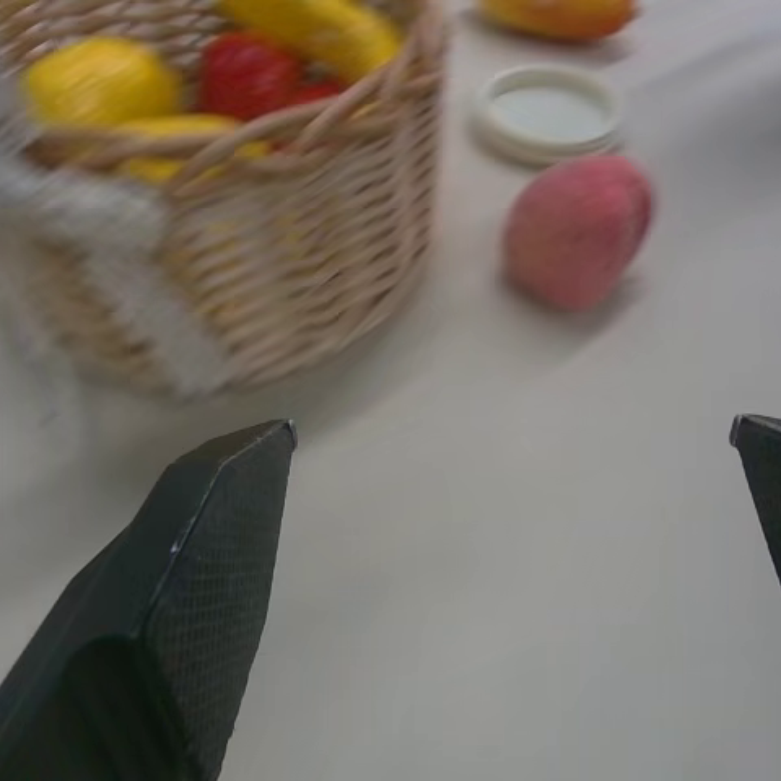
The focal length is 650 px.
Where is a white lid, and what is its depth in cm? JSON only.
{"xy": [545, 114], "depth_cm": 36.2}
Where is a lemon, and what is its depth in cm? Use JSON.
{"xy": [101, 82], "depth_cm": 26.1}
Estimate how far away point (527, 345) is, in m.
0.265
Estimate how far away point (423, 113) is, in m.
0.200
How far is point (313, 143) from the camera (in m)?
0.173
